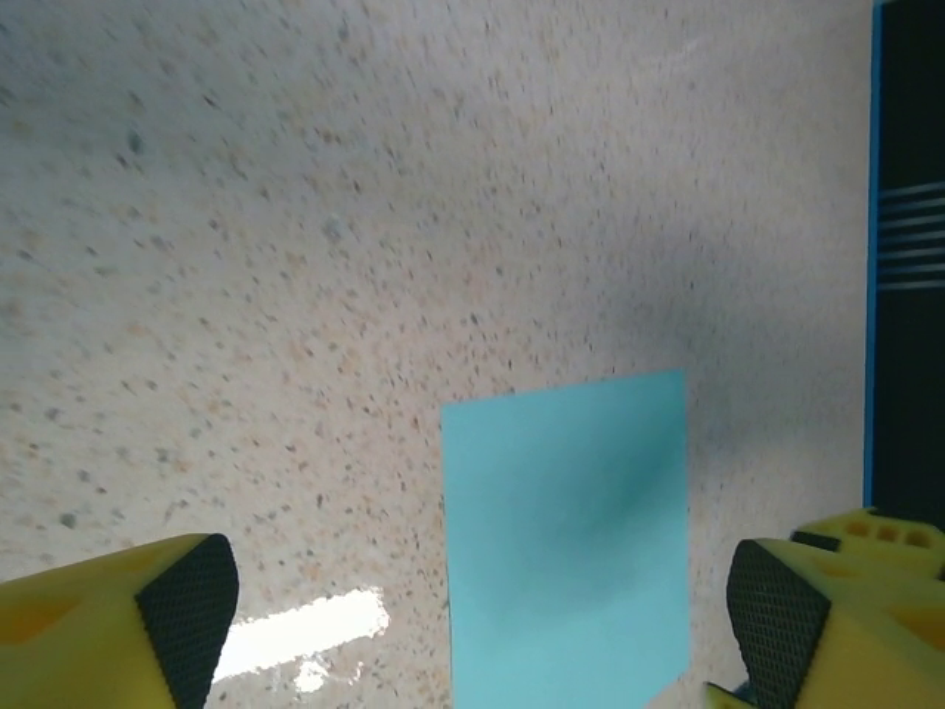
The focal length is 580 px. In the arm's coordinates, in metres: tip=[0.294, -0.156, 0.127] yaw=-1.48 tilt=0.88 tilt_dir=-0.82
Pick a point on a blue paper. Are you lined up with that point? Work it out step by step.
Blue paper: at (566, 479)
Going straight down, the gripper lands at: (225, 468)
Gap right in the image: about 0.166 m
Gap up in the image: about -0.024 m
Image right, in the arm's axes = (cos(yaw), sin(yaw)) = (cos(-1.48), sin(-1.48)) = (0.091, -0.996)
Image up, in the arm's axes = (-sin(yaw), cos(yaw)) = (0.996, 0.091)
Move = gap right * image right + gap up * image up = 0.166 * (0.091, -0.996) + (-0.024) * (0.996, 0.091) = (-0.009, -0.168) m
Goal = tip + move = (0.294, -0.156) + (-0.009, -0.168) = (0.285, -0.324) m
Length of the move = sqrt((-0.009)^2 + (-0.168)^2) = 0.168 m
Lined up (within 0.02 m)? 0.168 >= 0.02, so no
